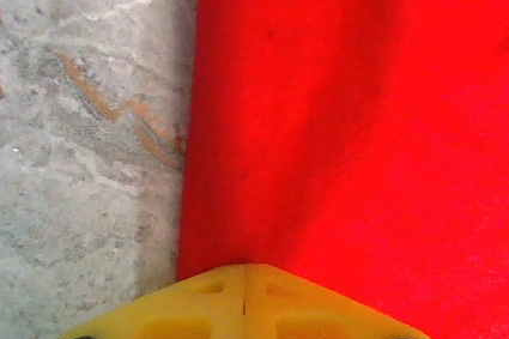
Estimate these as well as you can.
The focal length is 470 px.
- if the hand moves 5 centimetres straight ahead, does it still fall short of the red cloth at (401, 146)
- no
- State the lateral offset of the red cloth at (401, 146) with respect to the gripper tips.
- Maybe 4.1 centimetres right.
